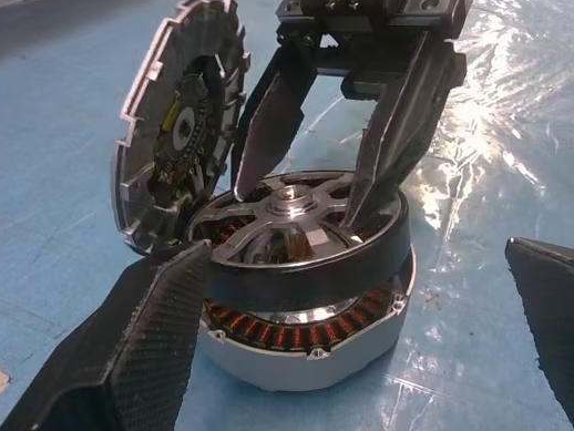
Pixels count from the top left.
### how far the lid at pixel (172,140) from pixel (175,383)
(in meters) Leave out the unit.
0.081

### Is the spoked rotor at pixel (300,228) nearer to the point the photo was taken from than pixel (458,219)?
yes

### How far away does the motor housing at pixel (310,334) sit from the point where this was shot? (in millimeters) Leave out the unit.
145

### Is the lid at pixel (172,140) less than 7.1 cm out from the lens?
no

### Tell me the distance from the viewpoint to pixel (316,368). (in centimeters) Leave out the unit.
14.5

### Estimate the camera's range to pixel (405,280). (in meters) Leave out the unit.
0.161

